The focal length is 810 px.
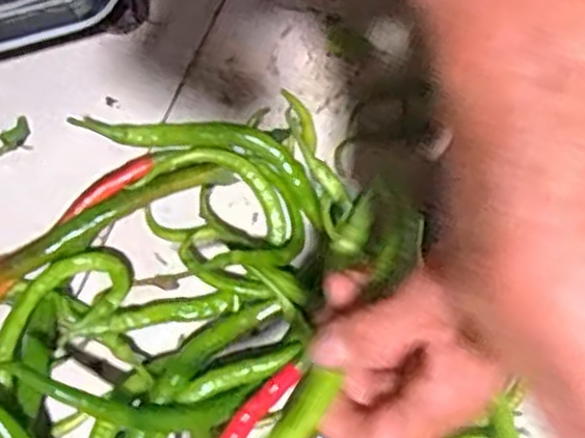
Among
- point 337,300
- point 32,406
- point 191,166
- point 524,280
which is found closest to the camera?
point 524,280

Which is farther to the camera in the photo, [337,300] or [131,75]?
[131,75]

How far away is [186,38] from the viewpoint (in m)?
0.59

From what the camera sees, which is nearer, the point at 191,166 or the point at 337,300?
the point at 337,300

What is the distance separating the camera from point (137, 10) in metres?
0.59

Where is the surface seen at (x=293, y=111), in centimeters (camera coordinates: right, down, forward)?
(0.1, -7.6, 56.9)

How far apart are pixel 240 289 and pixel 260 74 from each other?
163 millimetres

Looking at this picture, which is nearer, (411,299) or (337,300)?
(411,299)

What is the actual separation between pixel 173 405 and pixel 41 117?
231mm

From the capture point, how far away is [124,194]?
1.732ft

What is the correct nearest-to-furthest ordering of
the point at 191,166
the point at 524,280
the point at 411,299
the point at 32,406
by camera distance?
the point at 524,280 → the point at 411,299 → the point at 32,406 → the point at 191,166

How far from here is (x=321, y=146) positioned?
1.845 ft

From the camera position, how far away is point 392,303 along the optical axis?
1.049 ft

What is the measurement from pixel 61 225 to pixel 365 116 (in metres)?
0.22

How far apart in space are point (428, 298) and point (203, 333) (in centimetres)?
22.2

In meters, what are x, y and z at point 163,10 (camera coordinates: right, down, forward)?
(-0.095, -0.154, 0.592)

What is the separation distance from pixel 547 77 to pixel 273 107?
393 millimetres

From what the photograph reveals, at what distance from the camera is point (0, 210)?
1.833ft

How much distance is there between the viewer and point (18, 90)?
0.59 m

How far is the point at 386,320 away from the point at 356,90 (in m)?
0.28

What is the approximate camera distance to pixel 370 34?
58.6 centimetres

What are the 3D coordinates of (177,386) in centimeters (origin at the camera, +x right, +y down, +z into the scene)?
(-6.9, 10.0, 49.4)

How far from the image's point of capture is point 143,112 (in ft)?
1.89
